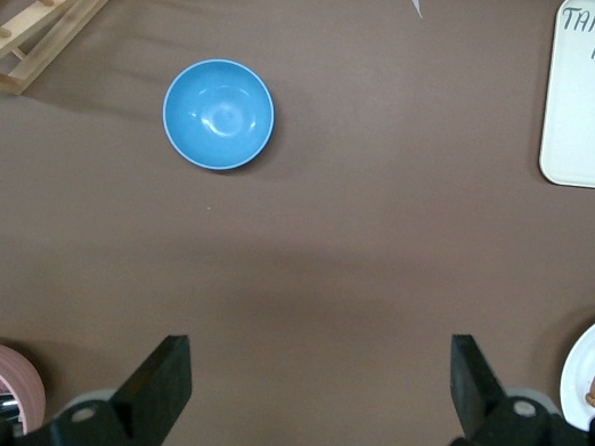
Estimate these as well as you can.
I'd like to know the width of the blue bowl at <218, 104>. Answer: I'd estimate 13.4 cm.
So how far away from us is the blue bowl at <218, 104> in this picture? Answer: 57.2 cm.
